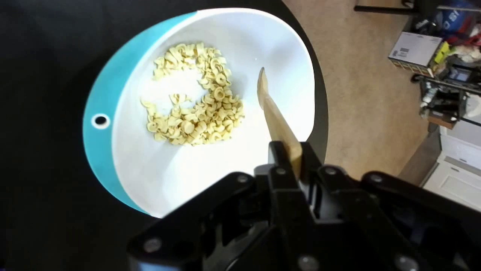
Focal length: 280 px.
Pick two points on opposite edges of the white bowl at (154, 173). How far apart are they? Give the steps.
Real span: about 27.9 cm
Opposite edges: (86, 155), (306, 50)
Apparent span = sqrt((306 - 86)^2 + (155 - 50)^2) = 244 px
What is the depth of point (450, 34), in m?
1.74
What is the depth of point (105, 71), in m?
0.24
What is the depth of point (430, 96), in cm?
235.7
